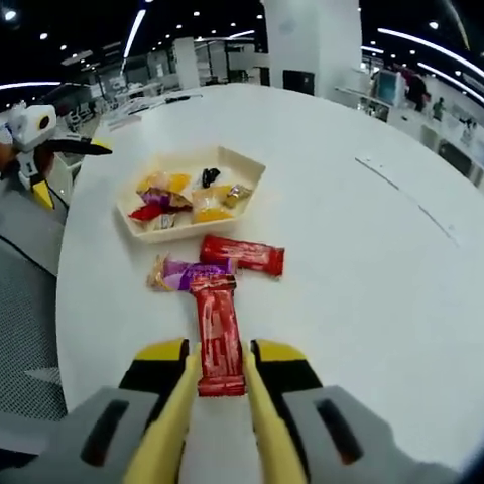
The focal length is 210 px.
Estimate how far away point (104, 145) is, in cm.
33.1
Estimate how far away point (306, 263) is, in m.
0.212
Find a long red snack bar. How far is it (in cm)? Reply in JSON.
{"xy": [222, 380], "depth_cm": 11.1}
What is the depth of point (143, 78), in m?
4.272
